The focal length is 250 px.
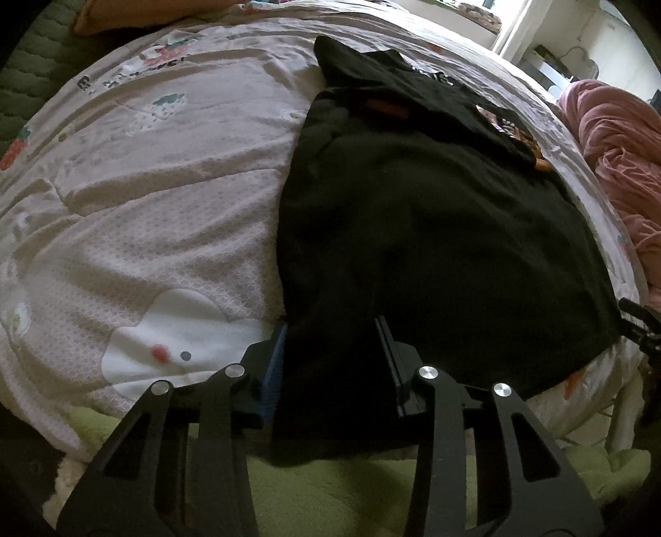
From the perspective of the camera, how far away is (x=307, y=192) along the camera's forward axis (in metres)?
0.14

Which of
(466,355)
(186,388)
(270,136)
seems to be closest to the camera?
(186,388)

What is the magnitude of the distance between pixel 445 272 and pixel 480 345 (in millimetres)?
49

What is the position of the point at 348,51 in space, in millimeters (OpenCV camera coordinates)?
(23, -270, 240)

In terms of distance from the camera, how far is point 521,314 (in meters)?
0.13

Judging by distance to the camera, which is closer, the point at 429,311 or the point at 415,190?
the point at 429,311

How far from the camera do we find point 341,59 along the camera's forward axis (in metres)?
0.23

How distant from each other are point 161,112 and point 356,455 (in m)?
0.31

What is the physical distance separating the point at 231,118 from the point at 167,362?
0.632 ft

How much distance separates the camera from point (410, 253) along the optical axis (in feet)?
0.45

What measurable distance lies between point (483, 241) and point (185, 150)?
0.734ft

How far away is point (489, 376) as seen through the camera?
0.377ft

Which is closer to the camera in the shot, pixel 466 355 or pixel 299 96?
pixel 466 355

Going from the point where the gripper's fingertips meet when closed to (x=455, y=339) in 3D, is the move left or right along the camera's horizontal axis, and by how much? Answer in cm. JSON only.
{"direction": "right", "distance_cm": 6.8}

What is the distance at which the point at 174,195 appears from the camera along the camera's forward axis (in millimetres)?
132

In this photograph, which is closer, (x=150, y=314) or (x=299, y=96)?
(x=150, y=314)

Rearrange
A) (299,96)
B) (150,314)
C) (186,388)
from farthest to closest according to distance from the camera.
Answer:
1. (299,96)
2. (150,314)
3. (186,388)

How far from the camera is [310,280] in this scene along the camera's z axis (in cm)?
12.1

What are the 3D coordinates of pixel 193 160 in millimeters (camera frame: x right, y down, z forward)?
(-94, -71, 147)

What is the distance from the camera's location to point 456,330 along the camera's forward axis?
0.12 meters

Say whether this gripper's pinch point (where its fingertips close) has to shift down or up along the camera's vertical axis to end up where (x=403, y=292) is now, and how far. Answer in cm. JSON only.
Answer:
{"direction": "up", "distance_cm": 2.0}

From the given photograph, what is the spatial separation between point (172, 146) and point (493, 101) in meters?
0.57

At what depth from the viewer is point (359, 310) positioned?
117mm

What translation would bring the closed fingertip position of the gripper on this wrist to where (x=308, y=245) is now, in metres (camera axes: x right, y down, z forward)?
(-0.011, -0.044, 0.000)

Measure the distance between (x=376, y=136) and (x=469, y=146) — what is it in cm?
11.7

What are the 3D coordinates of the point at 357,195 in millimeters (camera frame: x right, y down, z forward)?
(16, -41, 147)

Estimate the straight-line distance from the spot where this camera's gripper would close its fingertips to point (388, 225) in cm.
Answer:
6.6
